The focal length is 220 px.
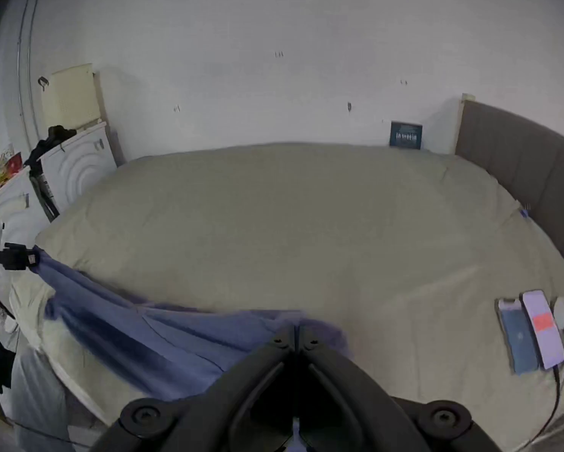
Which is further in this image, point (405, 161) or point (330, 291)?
point (405, 161)

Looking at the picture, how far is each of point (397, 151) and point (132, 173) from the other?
1.332m

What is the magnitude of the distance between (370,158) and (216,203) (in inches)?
23.29

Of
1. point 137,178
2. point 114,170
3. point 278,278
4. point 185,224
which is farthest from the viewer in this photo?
point 114,170

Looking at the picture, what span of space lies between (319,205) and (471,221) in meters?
0.391

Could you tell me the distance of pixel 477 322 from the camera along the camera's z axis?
0.218 metres

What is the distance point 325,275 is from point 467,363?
266 millimetres

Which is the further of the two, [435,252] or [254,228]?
[254,228]

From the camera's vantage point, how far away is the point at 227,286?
1.136ft

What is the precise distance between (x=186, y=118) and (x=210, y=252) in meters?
1.082

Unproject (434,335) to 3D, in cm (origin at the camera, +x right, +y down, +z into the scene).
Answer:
(21.3, 15.5, 22.7)

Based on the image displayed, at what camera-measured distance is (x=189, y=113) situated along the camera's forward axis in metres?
1.104

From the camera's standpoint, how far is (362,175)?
63.4cm

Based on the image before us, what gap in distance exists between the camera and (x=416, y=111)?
0.869 metres

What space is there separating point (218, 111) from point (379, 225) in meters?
1.074

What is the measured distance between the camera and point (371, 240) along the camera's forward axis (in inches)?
15.53

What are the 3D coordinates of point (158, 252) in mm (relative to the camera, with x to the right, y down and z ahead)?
(-275, 56, 432)

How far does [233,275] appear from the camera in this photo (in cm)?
36.5

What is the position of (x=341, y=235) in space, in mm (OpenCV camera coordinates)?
(117, 19, 415)

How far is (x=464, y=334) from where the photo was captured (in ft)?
0.698

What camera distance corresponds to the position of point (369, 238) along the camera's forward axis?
1.310ft

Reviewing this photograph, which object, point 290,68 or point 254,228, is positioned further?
point 290,68

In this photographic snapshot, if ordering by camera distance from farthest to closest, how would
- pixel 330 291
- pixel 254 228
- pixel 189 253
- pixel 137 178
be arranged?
pixel 137 178 > pixel 254 228 > pixel 189 253 > pixel 330 291
